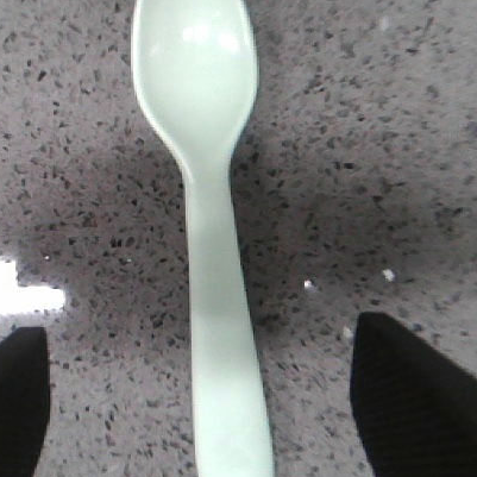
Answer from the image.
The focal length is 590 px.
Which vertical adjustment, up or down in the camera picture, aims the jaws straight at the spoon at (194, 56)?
Needs to go up.
